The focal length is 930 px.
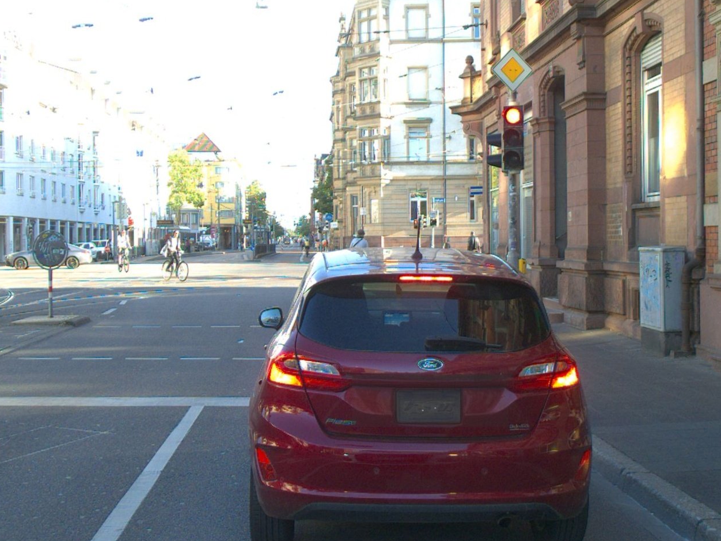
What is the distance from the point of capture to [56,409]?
28.0 ft

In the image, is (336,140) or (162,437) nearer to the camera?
(162,437)

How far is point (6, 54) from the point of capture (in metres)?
68.2

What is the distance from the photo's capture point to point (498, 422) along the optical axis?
4.19 metres

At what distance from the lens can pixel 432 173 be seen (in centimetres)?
6254

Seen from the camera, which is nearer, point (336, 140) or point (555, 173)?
point (555, 173)

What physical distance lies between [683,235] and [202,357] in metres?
6.37

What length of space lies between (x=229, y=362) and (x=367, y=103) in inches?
2060

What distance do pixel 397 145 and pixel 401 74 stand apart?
4630mm

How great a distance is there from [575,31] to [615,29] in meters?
0.81

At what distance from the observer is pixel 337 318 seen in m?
4.43

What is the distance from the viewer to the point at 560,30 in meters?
15.3

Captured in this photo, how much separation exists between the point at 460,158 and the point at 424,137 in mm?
2805

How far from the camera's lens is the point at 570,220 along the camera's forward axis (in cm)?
1549

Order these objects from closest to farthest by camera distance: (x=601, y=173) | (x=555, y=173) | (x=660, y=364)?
(x=660, y=364), (x=601, y=173), (x=555, y=173)

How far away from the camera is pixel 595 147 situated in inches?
571

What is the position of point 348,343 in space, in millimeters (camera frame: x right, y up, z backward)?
(-53, -318, -4246)

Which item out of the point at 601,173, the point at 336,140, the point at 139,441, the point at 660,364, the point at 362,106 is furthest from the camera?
the point at 336,140

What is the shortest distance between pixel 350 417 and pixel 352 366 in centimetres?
22

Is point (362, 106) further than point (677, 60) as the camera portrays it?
Yes

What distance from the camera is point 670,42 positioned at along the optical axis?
12.0 meters

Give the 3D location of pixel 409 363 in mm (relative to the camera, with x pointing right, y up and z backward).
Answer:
(221, -396, -4176)

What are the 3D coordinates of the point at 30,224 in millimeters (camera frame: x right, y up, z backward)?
(-25577, 3362, -72279)
